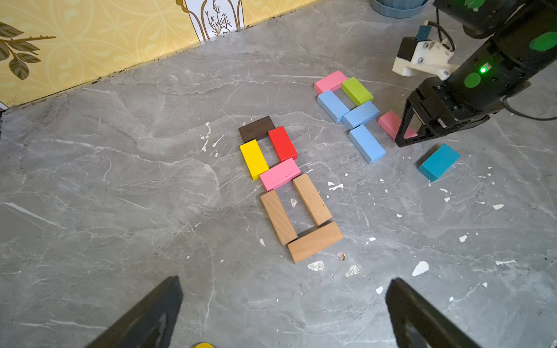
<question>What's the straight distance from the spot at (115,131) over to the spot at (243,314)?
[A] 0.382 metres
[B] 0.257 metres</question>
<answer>A</answer>
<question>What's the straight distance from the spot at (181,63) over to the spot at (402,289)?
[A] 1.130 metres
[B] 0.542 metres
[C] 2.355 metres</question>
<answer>B</answer>
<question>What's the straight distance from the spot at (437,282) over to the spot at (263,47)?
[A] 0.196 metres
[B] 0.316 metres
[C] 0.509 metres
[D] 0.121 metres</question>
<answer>C</answer>
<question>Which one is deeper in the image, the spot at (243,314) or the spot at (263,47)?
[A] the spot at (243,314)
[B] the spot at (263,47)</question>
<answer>B</answer>
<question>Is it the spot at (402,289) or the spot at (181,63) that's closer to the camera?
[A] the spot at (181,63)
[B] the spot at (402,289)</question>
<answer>B</answer>
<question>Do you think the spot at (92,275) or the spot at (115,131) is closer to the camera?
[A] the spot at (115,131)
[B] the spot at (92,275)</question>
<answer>B</answer>
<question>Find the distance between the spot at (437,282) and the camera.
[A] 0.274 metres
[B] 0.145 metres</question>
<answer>A</answer>
